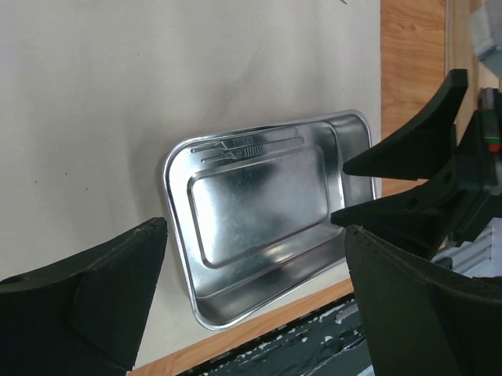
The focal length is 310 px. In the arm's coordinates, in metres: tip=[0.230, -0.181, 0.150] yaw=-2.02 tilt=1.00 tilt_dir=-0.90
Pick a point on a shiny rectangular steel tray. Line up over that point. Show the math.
Shiny rectangular steel tray: at (253, 193)
Going straight down, the gripper lands at: (176, 210)
Offset right in the picture ≈ 0.088 m
Offset up in the picture ≈ 0.013 m
Picture right, in the arm's axes = (cos(yaw), sin(yaw)) = (cos(-2.02), sin(-2.02)) = (-0.434, -0.901)
Picture up, in the arm's axes = (-sin(yaw), cos(yaw)) = (0.901, -0.434)
Move = offset right × picture right + offset up × picture up = 0.088 × (-0.434, -0.901) + 0.013 × (0.901, -0.434) = (-0.026, -0.085) m
Goal = tip + move = (0.230, -0.181) + (-0.026, -0.085) = (0.204, -0.266) m
Length of the move = √((-0.026)² + (-0.085)²) = 0.089 m
Lined up before moving (within 0.02 m)? 0.089 ≥ 0.02, so no
